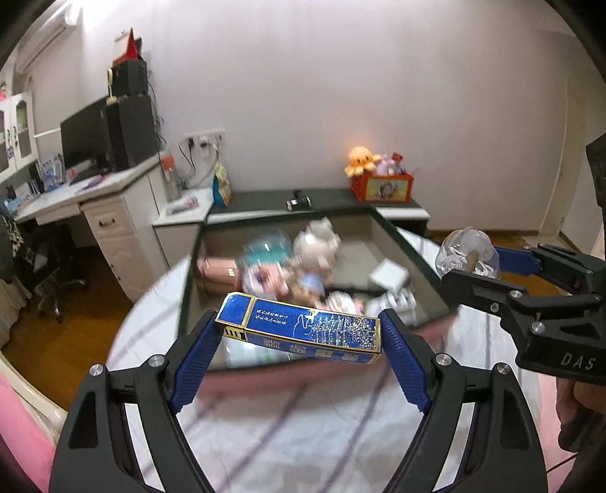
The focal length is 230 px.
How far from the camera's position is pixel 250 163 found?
1.273 meters

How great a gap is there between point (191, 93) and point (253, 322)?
4.537 ft

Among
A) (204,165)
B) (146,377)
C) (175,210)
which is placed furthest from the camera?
(204,165)

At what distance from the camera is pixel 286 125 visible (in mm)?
1162

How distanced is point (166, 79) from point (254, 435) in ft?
4.986

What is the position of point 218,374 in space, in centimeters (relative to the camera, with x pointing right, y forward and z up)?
(-6.2, 15.6, -9.7)

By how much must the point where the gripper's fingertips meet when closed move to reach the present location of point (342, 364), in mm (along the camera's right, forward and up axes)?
(40, 53, -64)

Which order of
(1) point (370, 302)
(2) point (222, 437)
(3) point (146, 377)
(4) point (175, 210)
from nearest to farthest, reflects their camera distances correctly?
(3) point (146, 377) < (2) point (222, 437) < (1) point (370, 302) < (4) point (175, 210)

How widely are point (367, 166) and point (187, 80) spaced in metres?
1.111

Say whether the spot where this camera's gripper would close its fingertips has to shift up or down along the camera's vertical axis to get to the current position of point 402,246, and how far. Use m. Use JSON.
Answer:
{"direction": "up", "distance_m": 0.040}

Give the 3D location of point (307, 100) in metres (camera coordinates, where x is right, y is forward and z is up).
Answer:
(0.055, 1.085, 0.812)

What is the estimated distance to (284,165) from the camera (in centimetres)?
129.8

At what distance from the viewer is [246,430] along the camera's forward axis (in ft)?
0.510

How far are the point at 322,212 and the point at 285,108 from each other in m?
1.034

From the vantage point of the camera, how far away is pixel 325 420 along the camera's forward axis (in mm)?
166

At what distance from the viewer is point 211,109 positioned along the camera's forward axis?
105.9 cm

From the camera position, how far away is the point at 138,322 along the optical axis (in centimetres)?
24.2

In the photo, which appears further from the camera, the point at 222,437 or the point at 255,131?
the point at 255,131

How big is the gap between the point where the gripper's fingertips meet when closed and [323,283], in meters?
0.141

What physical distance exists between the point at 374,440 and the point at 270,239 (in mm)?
288

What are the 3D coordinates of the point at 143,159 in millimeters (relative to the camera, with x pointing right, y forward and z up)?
(-804, 961, 471)

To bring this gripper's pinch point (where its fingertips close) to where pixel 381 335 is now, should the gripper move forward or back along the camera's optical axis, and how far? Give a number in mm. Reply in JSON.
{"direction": "back", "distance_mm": 32}

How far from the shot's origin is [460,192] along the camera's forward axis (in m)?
1.455

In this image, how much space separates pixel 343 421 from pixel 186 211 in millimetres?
1168

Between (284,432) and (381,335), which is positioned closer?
(381,335)

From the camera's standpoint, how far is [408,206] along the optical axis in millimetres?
1202

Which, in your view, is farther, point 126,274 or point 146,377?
point 126,274
